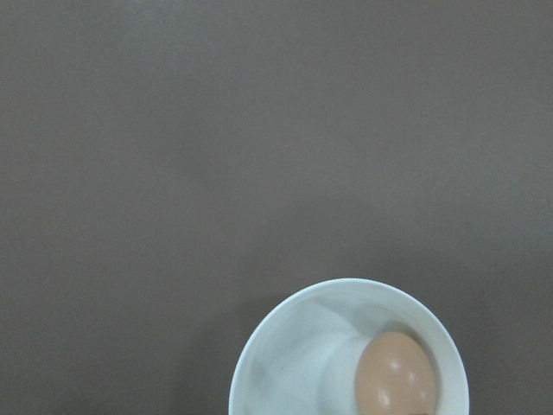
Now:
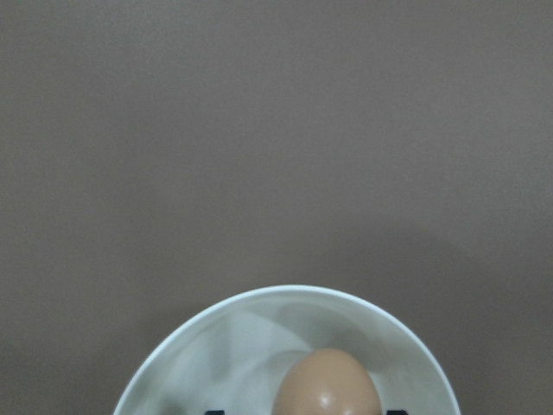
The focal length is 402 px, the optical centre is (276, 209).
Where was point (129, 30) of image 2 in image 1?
[240, 103]
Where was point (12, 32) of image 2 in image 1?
[163, 101]
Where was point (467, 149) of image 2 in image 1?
[473, 195]
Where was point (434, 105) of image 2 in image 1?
[449, 163]
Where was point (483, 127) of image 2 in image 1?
[485, 180]
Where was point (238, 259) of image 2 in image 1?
[309, 265]
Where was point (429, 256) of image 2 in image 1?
[444, 271]
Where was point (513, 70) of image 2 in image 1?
[508, 139]
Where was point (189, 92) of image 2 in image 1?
[279, 147]
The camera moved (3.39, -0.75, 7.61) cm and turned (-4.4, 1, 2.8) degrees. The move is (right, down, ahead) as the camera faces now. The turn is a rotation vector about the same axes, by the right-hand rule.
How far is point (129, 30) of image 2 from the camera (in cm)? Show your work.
Match in image 1: (240, 103)
Lens distortion: small
With the camera's turn undone = (240, 103) rotated by (4.4, -1, -2.8) degrees = (226, 71)
Parallax in x = 226 − 129 = 97 px
Pixels from centre = 226 − 276 = -50 px
Depth = (focal length × move right − pixels from centre × move ahead) / parallax = (402 × 3.39 − (-50) × 7.61) / 97 = (1362.78 − (-380.5)) / 97 = 1743.28 / 97 = 18.0 cm
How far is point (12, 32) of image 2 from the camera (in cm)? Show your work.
Match in image 1: (163, 101)
Lens distortion: small
With the camera's turn undone = (163, 101) rotated by (4.4, -1, -2.8) degrees = (147, 73)
Parallax in x = 147 − 12 = 135 px
Pixels from centre = 147 − 276 = -129 px
Depth = (focal length × move right − pixels from centre × move ahead) / parallax = (402 × 3.39 − (-129) × 7.61) / 135 = (1362.78 − (-981.69)) / 135 = 2344.47 / 135 = 17.4 cm
